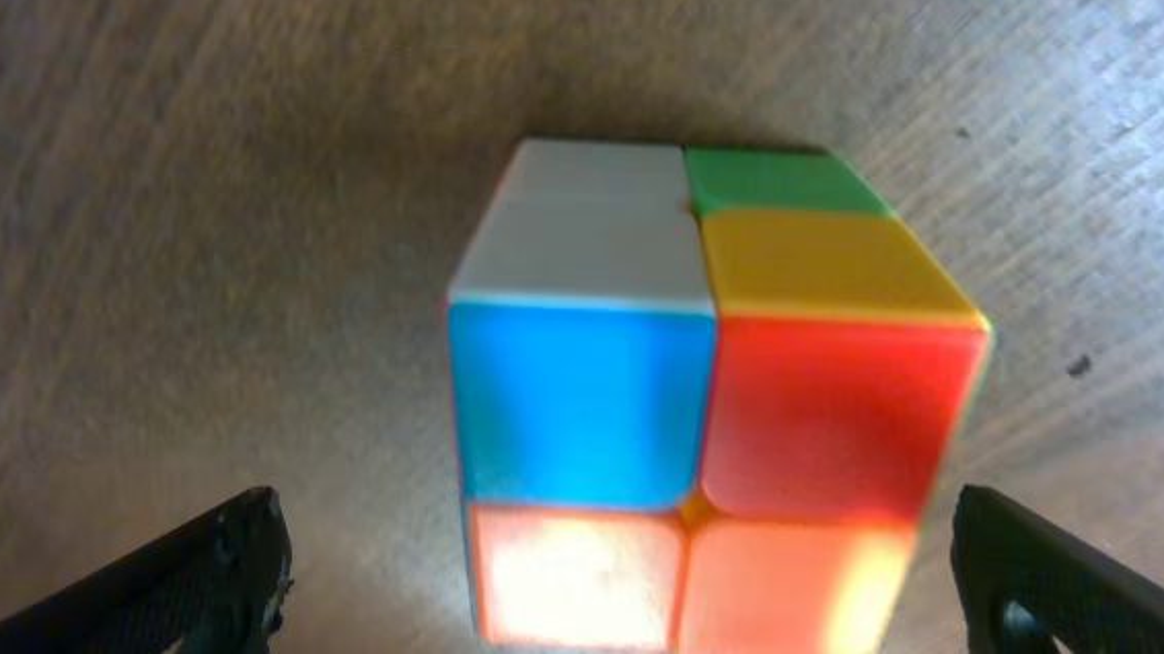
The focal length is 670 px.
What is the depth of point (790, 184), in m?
0.088
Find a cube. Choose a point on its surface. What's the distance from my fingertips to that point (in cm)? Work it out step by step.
Where the fingertips would meet: at (601, 526), depth ≈ 9.5 cm
Cube: at (716, 373), depth ≈ 6.1 cm
Forward = object depth - fingertip depth = 6.1 - 9.5 = -3.4 cm
Right of the fingertips ≈ 1.1 cm
Down from the fingertips ≈ -2.6 cm
Total distance = √(forward² + right² + down²) = √((-3.4)² + 1.1² + (-2.6)²) = 4.4 cm
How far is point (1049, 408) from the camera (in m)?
0.123
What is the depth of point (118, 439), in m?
0.136
